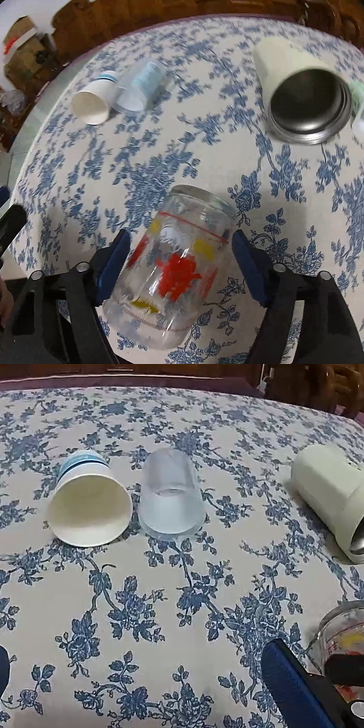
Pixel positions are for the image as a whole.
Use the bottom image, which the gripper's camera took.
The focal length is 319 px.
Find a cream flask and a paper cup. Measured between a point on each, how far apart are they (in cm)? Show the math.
Cream flask: pixel (344, 509), depth ≈ 26.0 cm
Paper cup: pixel (88, 503), depth ≈ 26.2 cm
Difference in the image plane ≈ 24.3 cm
Depth difference = 26.2 - 26.0 = 0.2 cm
Total distance = sqrt(difference in the image plane^2 + depth difference^2) = sqrt(24.3^2 + 0.2^2) = 24.3 cm
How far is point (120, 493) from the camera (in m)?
0.258
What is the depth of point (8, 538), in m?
0.286
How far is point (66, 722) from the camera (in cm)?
17.4
